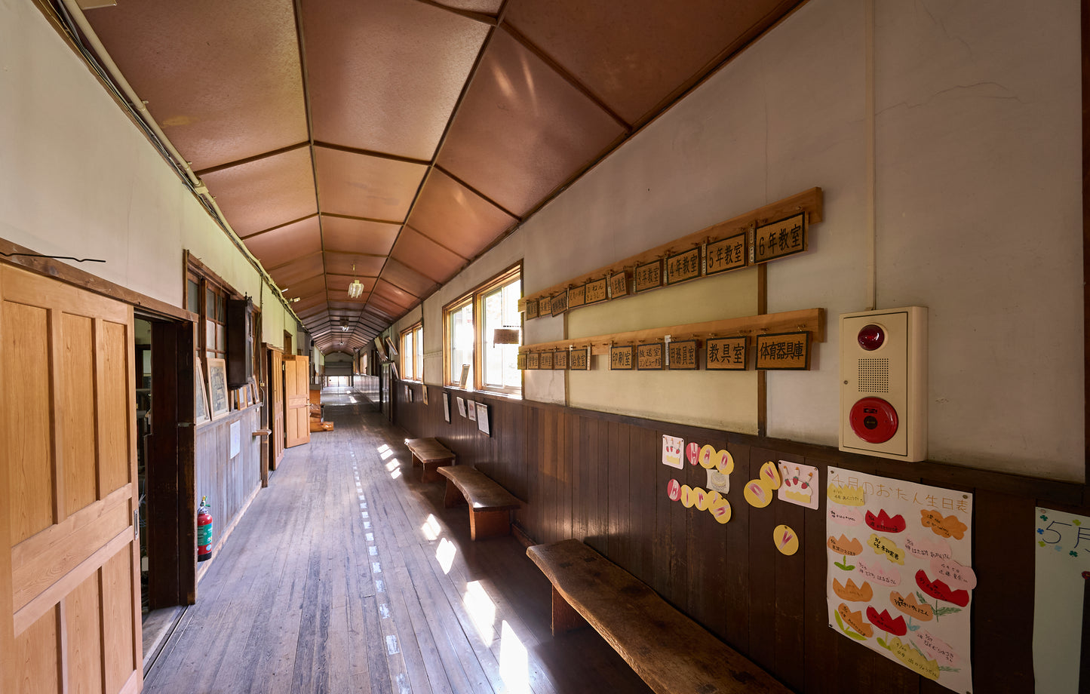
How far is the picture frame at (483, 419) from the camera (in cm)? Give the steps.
Edges: (481, 403), (484, 434)
Physical size ≈ 33.4 cm
Size in pixels = √((484 - 481)² + (434 - 403)²) = 31 px
Focal length ≈ 450 px
Distance = focal length × physical size / size in pixels = 450 × 33.4 / 31 = 484.8 cm
